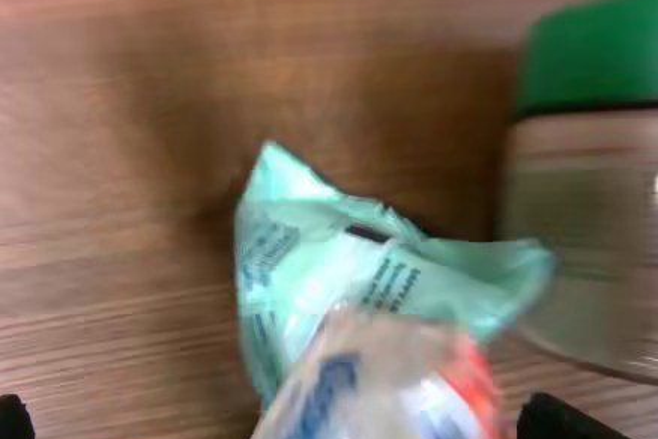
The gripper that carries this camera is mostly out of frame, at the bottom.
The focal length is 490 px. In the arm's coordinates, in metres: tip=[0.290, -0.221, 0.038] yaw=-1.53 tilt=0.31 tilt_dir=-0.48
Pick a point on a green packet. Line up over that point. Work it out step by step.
Green packet: at (331, 253)
Spot straight below the gripper: (263, 382)
Error right in the picture ≈ 0.015 m
Error up in the picture ≈ 0.030 m
Picture right, in the arm's axes = (cos(yaw), sin(yaw)) = (cos(-1.53), sin(-1.53)) = (0.041, -0.999)
Picture up, in the arm's axes = (-sin(yaw), cos(yaw)) = (0.999, 0.041)
Move = error right × picture right + error up × picture up = 0.015 × (0.041, -0.999) + 0.030 × (0.999, 0.041) = (0.031, -0.014) m
Goal = tip + move = (0.290, -0.221) + (0.031, -0.014) = (0.321, -0.235) m
Distance to move = √(0.031² + (-0.014)²) = 0.034 m
Lined up already (within 0.02 m)? 0.034 ≥ 0.02, so no
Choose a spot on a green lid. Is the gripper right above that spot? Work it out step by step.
Green lid: at (652, 45)
Spot straight below the gripper: (263, 382)
Error right in the picture ≈ 0.072 m
Error up in the picture ≈ 0.073 m
Picture right, in the arm's axes = (cos(yaw), sin(yaw)) = (cos(-1.53), sin(-1.53)) = (0.041, -0.999)
Picture up, in the arm's axes = (-sin(yaw), cos(yaw)) = (0.999, 0.041)
Move = error right × picture right + error up × picture up = 0.072 × (0.041, -0.999) + 0.073 × (0.999, 0.041) = (0.076, -0.069) m
Goal = tip + move = (0.290, -0.221) + (0.076, -0.069) = (0.366, -0.290) m
Distance to move = √(0.076² + (-0.069)²) = 0.103 m
Lined up (within 0.02 m)? 0.103 ≥ 0.02, so no
